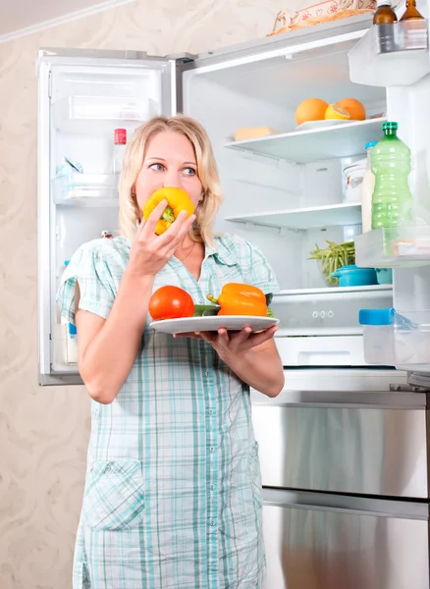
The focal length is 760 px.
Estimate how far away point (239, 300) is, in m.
1.293
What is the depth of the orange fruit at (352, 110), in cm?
242.0
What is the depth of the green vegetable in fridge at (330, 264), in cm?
253.1
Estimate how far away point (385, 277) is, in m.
2.264
